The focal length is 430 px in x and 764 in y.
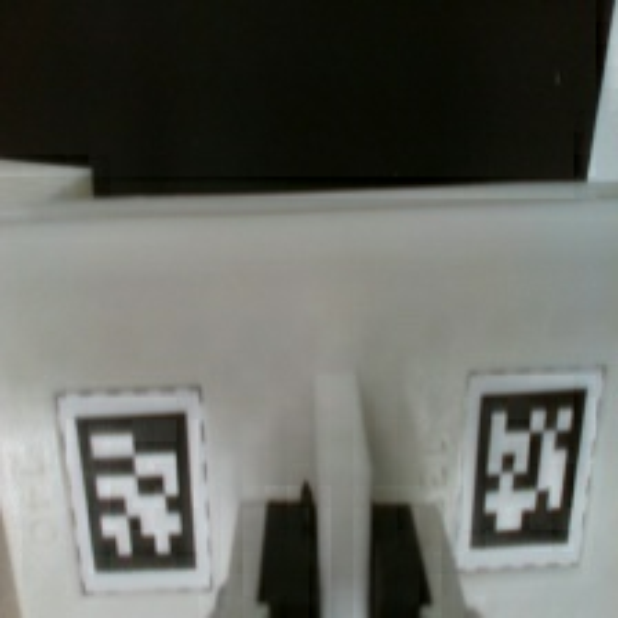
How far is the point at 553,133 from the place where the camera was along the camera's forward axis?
0.14 metres

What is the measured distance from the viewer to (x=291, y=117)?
0.14 m

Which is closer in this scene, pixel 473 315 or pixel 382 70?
pixel 473 315

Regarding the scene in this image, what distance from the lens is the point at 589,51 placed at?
138mm

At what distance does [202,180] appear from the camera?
0.14m

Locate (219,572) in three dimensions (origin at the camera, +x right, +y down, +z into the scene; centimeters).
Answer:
(-1.8, 2.9, 8.5)

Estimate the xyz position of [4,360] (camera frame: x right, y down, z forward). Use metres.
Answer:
(-0.054, 0.006, 0.076)

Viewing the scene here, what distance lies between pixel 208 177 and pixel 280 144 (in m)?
0.02

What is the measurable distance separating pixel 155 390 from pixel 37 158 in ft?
0.29

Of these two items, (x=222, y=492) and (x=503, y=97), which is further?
(x=503, y=97)

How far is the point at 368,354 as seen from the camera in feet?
0.25

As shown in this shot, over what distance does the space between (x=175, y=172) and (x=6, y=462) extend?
0.07 metres

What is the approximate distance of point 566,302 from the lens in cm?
7.7

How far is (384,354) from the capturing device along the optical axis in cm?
7.8

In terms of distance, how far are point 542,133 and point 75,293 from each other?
13.7cm

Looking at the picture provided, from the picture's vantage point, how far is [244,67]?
0.440ft

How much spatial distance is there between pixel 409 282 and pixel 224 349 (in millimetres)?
33

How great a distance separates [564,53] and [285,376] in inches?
4.54

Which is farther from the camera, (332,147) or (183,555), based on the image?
(332,147)

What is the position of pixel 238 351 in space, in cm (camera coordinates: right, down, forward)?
(-1.3, 0.5, 7.7)

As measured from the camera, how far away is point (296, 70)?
0.14 m
